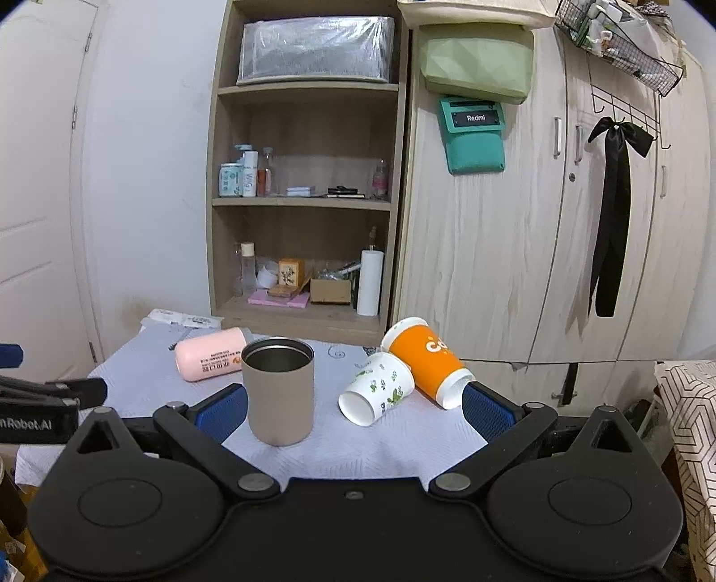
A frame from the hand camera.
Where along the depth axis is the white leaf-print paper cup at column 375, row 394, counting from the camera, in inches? 14.7 inches
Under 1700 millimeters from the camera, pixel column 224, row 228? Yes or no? yes
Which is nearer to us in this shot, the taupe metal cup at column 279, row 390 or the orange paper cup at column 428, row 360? the taupe metal cup
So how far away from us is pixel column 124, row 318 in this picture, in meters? 1.292 meters
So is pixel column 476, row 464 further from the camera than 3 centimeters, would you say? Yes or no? yes
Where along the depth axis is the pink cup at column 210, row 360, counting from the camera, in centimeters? 42.2 centimeters
